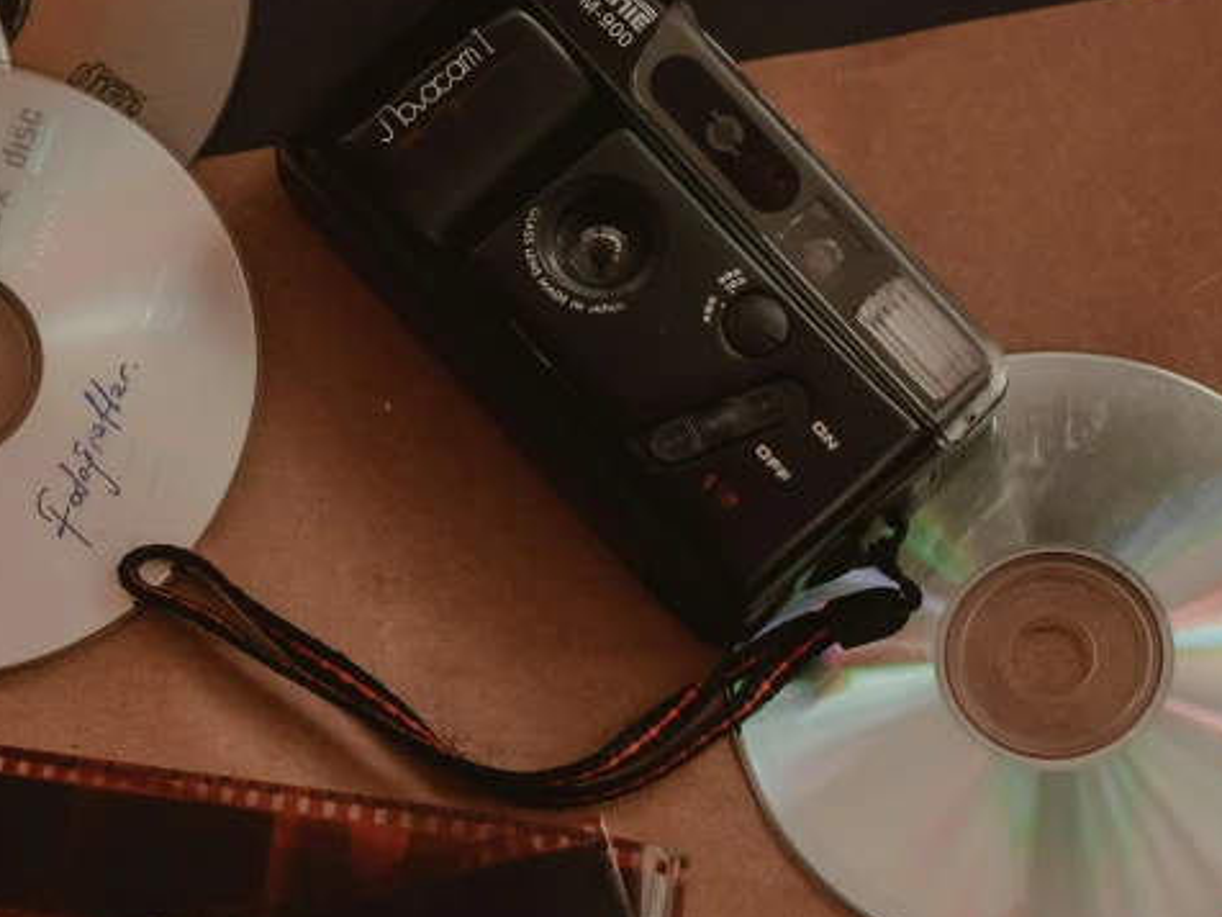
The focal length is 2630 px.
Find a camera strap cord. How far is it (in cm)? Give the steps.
Position in the image: (596, 766)
Opposite edges: (127, 589), (889, 635)
Size in the image = sqrt((889 - 127)^2 + (635 - 589)^2) = 763 px
Actual size: about 14.3 cm
Distance = focal length * actual size / size in the image = 2630 * 14.3 / 763 = 49.3 cm
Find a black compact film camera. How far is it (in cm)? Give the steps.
Position in the image: (645, 276)
Opposite edges: (409, 29), (881, 522)
Size in the image = sqrt((881 - 409)^2 + (522 - 29)^2) = 683 px
Actual size: about 12.2 cm
Distance = focal length * actual size / size in the image = 2630 * 12.2 / 683 = 47.0 cm
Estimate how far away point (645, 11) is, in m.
0.471
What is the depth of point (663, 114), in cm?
47.1
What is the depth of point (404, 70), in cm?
47.5
